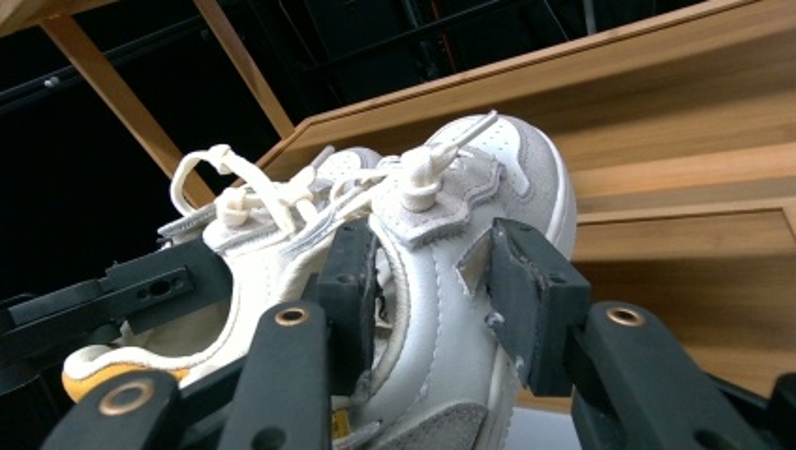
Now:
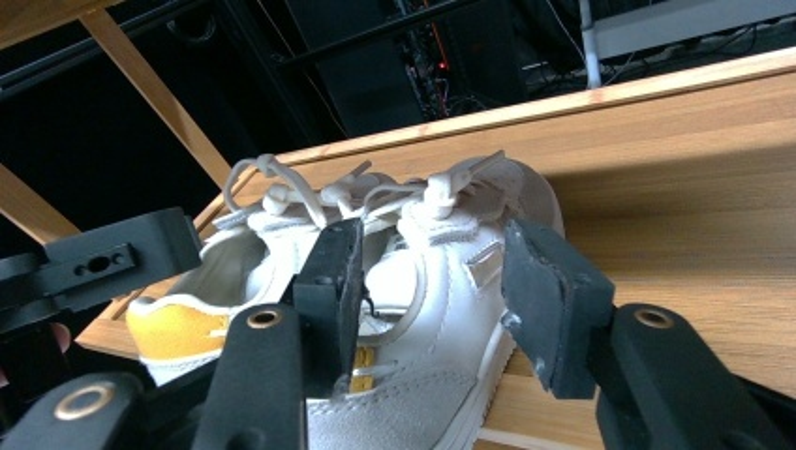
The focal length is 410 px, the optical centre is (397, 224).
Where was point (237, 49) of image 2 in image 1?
[263, 57]
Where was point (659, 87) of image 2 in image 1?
[668, 19]
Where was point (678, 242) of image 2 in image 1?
[688, 97]
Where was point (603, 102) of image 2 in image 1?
[620, 35]
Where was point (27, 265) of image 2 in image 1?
moved
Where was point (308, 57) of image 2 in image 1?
[330, 65]
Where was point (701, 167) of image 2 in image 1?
[704, 58]
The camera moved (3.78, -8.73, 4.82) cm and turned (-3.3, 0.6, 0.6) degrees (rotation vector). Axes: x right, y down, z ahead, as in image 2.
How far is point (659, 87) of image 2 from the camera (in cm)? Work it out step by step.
Match in image 1: (668, 19)
Lens distortion: small
With the camera's turn undone = (668, 19) rotated by (3.3, -0.6, -0.6) degrees = (668, -13)
Disparity in y = -13 - 87 = -100 px
Pixels from centre = -13 - 224 = -237 px
Depth = (focal length * move down - pixels from centre * move ahead) / disparity = (410 * (-8.73) - (-237) * 4.82) / (-100) = (-3579.3 - (-1142.34)) / (-100) = -2436.96 / (-100) = 24.4 cm
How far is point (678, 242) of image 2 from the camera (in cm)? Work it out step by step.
Match in image 1: (688, 97)
Lens distortion: small
With the camera's turn undone = (688, 97) rotated by (3.3, -0.6, -0.6) degrees = (686, 69)
Disparity in y = 69 - 242 = -173 px
Pixels from centre = 69 - 224 = -155 px
Depth = (focal length * move down - pixels from centre * move ahead) / disparity = (410 * (-8.73) - (-155) * 4.82) / (-173) = (-3579.3 - (-747.1)) / (-173) = -2832.2 / (-173) = 16.4 cm
